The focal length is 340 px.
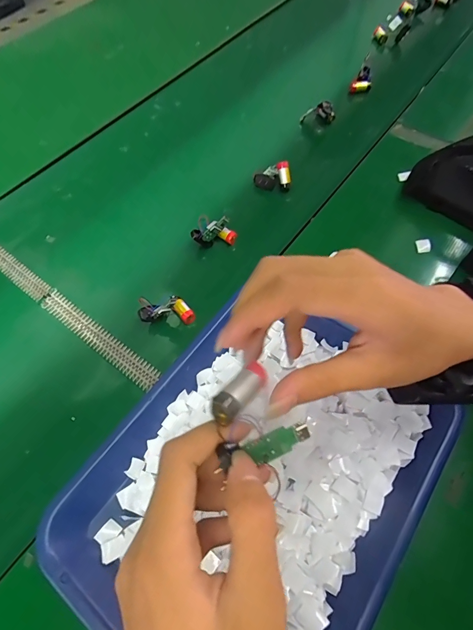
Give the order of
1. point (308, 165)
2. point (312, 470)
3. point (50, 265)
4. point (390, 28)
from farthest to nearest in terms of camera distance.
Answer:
point (390, 28)
point (308, 165)
point (50, 265)
point (312, 470)

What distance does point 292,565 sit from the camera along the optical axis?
0.273 meters

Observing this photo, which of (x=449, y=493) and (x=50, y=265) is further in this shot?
(x=50, y=265)

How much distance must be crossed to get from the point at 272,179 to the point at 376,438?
14.60 inches

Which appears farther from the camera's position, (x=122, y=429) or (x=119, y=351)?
(x=119, y=351)

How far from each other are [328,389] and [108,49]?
836 millimetres

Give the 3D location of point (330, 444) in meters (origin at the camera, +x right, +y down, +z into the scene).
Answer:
(0.087, 0.121, 0.319)

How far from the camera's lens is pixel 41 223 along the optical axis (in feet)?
1.641

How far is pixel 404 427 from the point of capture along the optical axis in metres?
0.326

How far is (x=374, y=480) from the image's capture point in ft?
0.996

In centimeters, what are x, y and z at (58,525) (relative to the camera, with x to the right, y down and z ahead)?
(-15.0, 17.8, 28.9)

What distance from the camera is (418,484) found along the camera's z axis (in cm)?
29.7

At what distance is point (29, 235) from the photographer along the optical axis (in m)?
0.489

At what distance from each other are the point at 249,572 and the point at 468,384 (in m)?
0.179

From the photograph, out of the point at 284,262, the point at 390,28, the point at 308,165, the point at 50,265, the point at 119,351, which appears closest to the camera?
the point at 284,262

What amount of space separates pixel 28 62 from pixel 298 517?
35.85 inches

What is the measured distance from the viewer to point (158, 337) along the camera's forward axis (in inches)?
16.87

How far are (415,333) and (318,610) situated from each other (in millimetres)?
237

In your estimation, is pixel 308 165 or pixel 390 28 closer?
pixel 308 165

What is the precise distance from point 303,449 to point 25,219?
493mm

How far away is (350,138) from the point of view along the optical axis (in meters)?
0.580

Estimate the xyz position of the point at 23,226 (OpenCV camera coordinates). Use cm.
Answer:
(-30.9, -12.8, 49.7)

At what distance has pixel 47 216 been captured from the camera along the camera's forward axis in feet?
1.670
